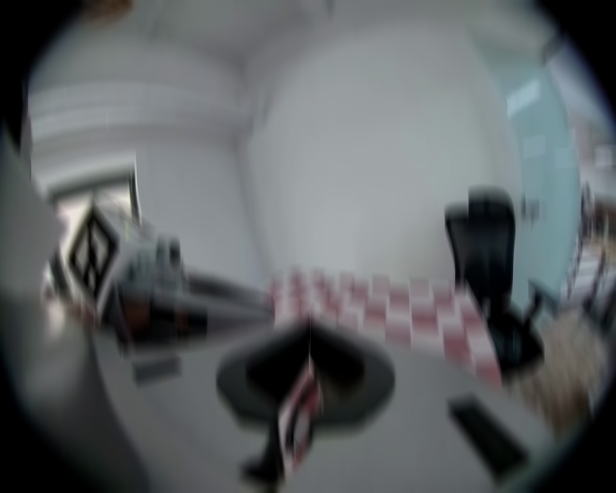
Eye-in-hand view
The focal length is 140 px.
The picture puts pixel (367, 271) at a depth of 43.4 in.
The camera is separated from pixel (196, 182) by 41.8 in.
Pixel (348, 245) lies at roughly 44.1 in from the camera.
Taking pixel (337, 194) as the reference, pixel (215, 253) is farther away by 7.8 in.
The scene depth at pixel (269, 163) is 48.7 in.
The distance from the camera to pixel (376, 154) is 32.6 in.
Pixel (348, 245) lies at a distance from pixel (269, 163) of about 41.2 in.
